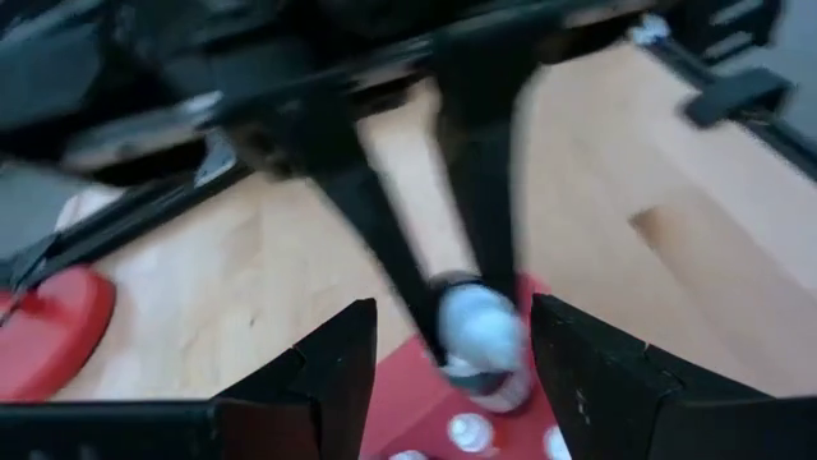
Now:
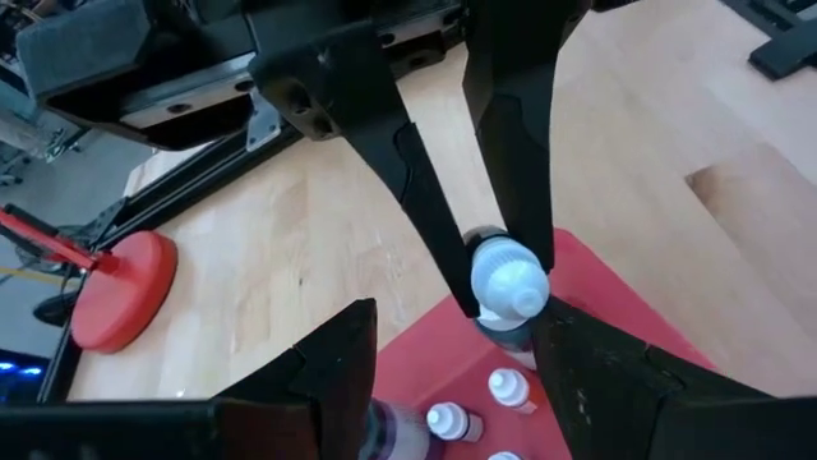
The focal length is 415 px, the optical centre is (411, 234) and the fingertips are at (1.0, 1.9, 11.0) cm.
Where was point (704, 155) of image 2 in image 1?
[645, 197]
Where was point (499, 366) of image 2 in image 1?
[461, 411]
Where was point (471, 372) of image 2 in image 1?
[430, 420]
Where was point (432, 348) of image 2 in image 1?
[390, 394]
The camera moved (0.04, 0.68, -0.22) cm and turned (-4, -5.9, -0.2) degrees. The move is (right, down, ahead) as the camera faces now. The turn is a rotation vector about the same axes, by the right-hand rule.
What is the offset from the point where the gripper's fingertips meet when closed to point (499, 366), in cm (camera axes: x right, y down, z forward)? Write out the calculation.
Same point in image 1: (461, 411)
Lens distortion: small, but the shift is too small to rely on once the turn is undone
Estimated depth: about 22.1 cm
Right of the camera = (x - centre x) * depth / focal length = (499 - 411) * 22.1 / 415 = 4.7 cm
Down from the camera = (y - centre y) * depth / focal length = (366 - 234) * 22.1 / 415 = 7.0 cm
Offset = (right, down, depth) - fingertips = (4.7, 7.0, 22.1) - (1.0, 1.9, 11.0) = (3.7, 5.1, 11.1) cm
If I closed now, would that point be between the fingertips? no
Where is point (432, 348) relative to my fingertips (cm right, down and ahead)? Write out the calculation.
Same point in image 1: (390, 394)
Lens distortion: small
With the camera's turn undone = (390, 394) rotated by (4, 5.9, 0.2) degrees = (432, 362)
Disparity in y = 362 - 348 = 14 px
Pixels from centre = 362 - 234 = 128 px
Depth = (focal length * move down - pixels from centre * move ahead) / disparity = (415 * 0.68 - 128 * (-0.22)) / 14 = (282.2 - (-28.16)) / 14 = 310.36 / 14 = 22.2 cm
Right of the camera = (x - centre x) * depth / focal length = (432 - 411) * 22.2 / 415 = 1.1 cm
Down from the camera = (y - centre y) * depth / focal length = (348 - 234) * 22.2 / 415 = 6.1 cm
Offset = (right, down, depth) - fingertips = (1.1, 6.1, 22.2) - (1.0, 1.9, 11.0) = (0.1, 4.2, 11.2) cm
If I closed now, would that point be between the fingertips? no
